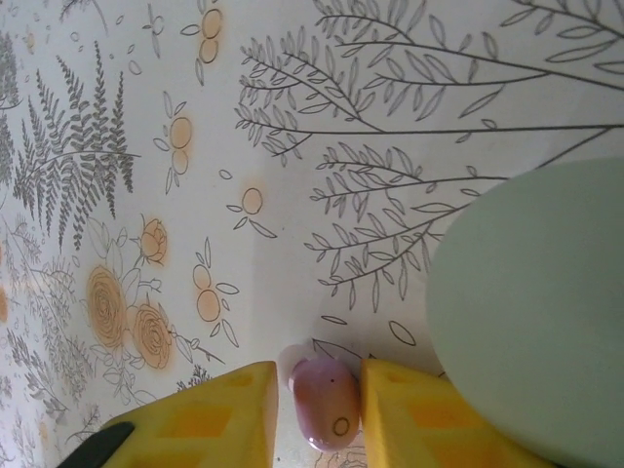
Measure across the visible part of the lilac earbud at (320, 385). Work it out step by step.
Physical size ≈ 2.6 cm
Edges: (307, 349), (344, 447)
Size in the image = √((344 - 307)² + (447 - 349)²) = 105 px
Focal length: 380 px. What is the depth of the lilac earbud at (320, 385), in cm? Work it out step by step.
Distance = focal length × physical size / size in the image = 380 × 2.6 / 105 = 9.4 cm
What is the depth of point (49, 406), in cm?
23.8
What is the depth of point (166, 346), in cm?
15.0
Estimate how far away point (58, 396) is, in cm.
22.7
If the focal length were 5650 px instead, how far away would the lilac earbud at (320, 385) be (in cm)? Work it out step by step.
Distance = focal length × physical size / size in the image = 5650 × 2.6 / 105 = 139.9 cm
